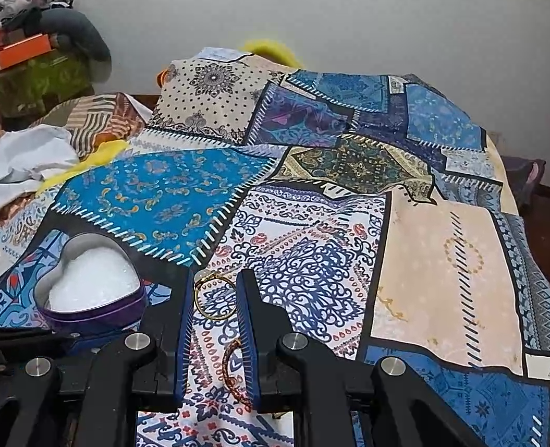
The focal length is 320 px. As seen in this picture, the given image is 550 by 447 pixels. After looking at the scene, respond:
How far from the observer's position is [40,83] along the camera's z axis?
44.21 inches

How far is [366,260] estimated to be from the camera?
0.275 meters

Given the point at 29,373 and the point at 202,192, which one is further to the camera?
the point at 202,192

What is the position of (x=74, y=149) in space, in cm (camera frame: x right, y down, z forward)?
(-62.5, -22.9, 85.3)

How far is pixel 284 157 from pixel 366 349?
346 millimetres

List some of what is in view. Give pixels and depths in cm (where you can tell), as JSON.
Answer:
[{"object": "copper bangle", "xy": [228, 351]}, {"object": "thin gold hoop", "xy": [220, 317]}, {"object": "tin", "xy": [100, 314], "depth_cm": 22.2}]

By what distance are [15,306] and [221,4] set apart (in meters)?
1.464

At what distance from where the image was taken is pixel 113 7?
1240 millimetres

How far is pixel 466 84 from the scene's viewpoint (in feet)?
4.132

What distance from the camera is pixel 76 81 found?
1367mm

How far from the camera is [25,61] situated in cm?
102.1

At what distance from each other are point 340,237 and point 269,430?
173 mm

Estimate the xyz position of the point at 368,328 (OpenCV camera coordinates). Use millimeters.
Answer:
(70, 76, 220)

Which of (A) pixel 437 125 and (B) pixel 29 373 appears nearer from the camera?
(B) pixel 29 373

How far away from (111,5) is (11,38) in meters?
0.557

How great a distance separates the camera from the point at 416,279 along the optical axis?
271 millimetres

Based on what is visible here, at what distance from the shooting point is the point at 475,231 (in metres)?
0.344

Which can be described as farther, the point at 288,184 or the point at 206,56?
the point at 206,56
